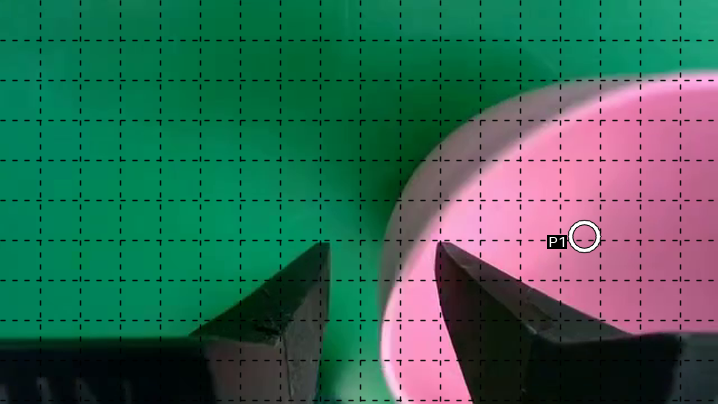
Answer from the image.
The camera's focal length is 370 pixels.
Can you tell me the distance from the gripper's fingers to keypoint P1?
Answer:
10.7 cm
